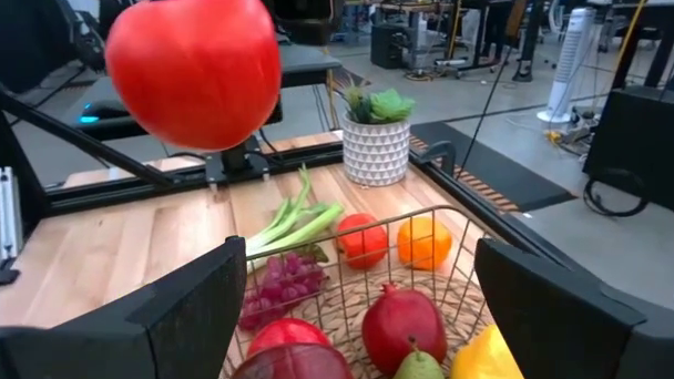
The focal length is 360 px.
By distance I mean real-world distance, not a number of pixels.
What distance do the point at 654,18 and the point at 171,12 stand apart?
3186 mm

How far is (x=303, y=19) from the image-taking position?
0.830 feet

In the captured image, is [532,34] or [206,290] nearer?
[206,290]

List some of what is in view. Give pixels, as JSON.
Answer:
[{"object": "red fruit", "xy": [363, 242]}]

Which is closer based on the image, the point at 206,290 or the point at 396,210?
the point at 206,290

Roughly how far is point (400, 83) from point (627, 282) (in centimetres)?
341.7

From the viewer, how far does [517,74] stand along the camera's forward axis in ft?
14.382

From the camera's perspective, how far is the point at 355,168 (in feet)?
2.311

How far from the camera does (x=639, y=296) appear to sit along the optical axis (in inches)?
58.60

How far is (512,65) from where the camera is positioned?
4907mm

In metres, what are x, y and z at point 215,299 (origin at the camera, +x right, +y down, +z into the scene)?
(-0.028, 0.025, 0.082)

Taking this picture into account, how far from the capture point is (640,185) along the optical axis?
6.545 ft

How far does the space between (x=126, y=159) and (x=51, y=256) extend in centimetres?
20.0

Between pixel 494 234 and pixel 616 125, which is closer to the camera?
pixel 494 234

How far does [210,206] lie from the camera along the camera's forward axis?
66.2 centimetres

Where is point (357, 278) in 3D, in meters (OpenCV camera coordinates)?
(0.027, 0.119, 0.481)

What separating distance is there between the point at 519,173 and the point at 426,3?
3167 millimetres

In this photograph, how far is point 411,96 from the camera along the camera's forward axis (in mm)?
3976
